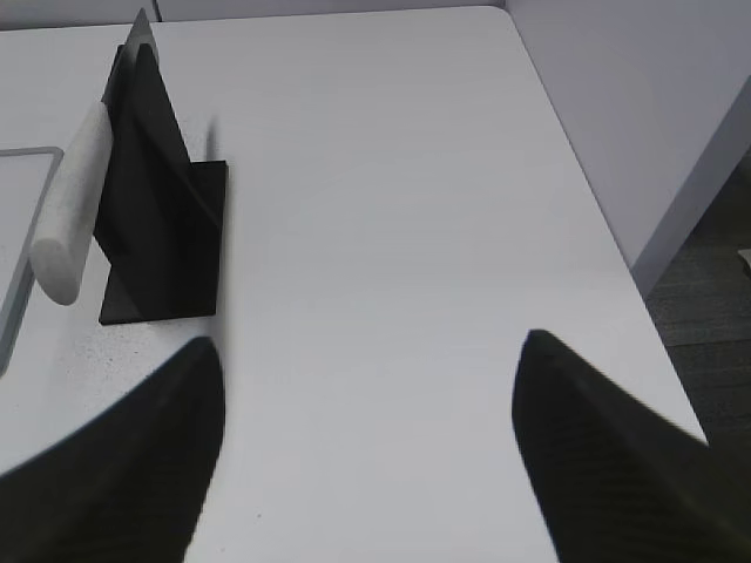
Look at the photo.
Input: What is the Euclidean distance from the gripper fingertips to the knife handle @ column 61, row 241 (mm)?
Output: 199 mm, roughly.
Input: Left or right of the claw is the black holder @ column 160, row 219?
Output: For the black holder @ column 160, row 219, it's left.
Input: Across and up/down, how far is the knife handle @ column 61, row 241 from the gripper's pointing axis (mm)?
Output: To center the knife handle @ column 61, row 241 on the tool axis, the gripper moves 136 mm to the left and 26 mm down.
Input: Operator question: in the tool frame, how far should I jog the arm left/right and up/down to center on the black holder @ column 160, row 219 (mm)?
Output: The gripper should go 139 mm to the left and 64 mm down.
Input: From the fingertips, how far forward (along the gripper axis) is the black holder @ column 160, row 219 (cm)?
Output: 27.2 cm in the pointing direction.
